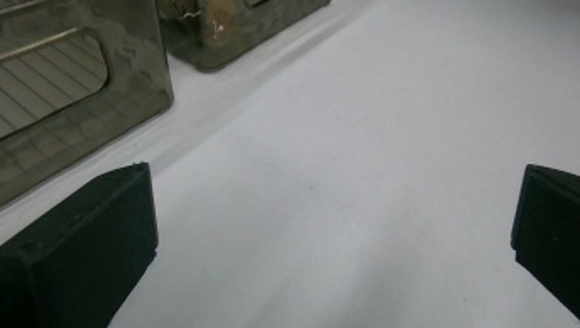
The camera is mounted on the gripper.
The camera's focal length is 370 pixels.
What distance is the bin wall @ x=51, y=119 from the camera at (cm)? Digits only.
15.3
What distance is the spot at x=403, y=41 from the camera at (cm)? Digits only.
28.1
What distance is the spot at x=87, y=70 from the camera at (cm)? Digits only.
22.3
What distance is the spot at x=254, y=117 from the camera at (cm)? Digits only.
21.0
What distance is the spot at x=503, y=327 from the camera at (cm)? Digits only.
14.3
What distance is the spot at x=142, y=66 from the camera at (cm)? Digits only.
17.6
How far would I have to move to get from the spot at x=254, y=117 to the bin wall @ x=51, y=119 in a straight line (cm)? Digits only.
9.7
